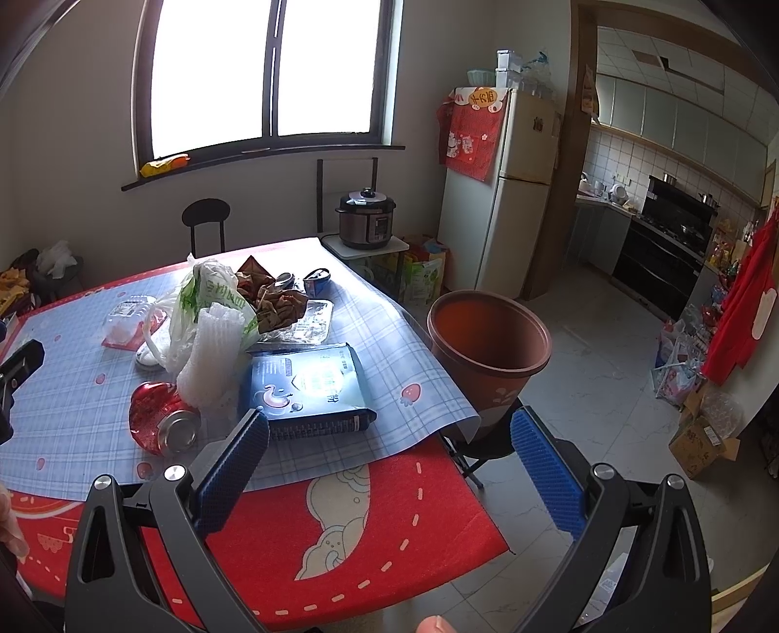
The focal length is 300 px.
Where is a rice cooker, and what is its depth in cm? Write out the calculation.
Position in the image: (366, 219)
Opposite edges: (339, 218), (393, 218)
Apparent size = 393 − 339 = 54 px
Real size ≈ 26.5 cm
Distance = focal length × real size ÷ apparent size = 300 × 26.5 ÷ 54 = 147.2 cm
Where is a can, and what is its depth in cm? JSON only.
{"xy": [163, 419], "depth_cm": 24.7}
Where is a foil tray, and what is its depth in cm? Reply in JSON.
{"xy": [312, 319], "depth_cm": 46.1}
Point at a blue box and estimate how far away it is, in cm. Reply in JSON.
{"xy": [307, 385], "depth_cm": 33.6}
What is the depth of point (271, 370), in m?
0.35
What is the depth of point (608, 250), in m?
2.47
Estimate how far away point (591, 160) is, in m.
2.62
